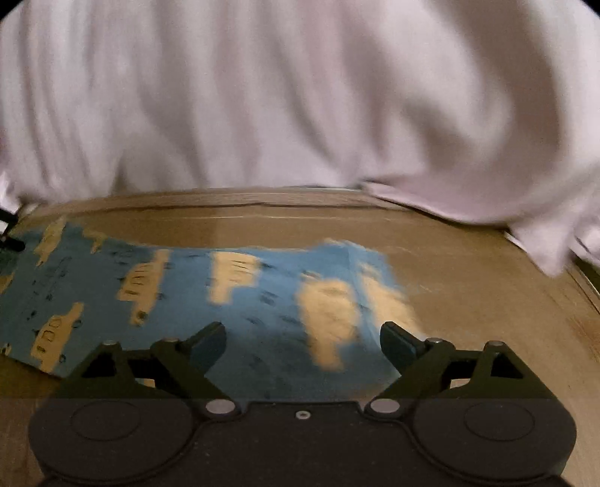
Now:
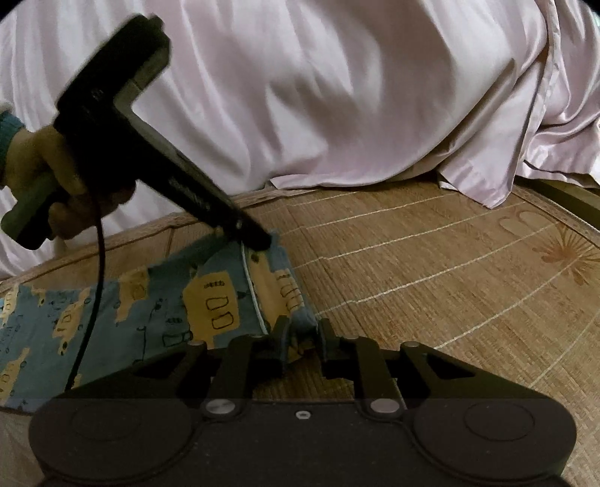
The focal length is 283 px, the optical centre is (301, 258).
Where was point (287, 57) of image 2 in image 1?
[421, 79]
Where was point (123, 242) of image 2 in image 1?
[203, 203]
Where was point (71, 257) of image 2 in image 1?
[135, 202]
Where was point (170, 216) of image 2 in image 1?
[258, 190]
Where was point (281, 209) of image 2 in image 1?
[379, 221]
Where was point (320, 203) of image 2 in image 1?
[413, 226]
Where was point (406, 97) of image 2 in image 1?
[514, 159]
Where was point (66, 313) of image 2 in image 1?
[137, 273]
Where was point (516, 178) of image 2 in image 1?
[571, 254]
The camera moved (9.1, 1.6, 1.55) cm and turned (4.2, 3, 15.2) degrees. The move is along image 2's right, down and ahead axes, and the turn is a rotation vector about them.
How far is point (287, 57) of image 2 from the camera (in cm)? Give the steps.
In image 1: (421, 79)
Lens distortion: too large to triangulate
Depth by eye ≈ 28.6 cm
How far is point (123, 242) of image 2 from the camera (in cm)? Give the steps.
In image 1: (203, 203)
Lens distortion: too large to triangulate
Depth by eye ≈ 36.0 cm
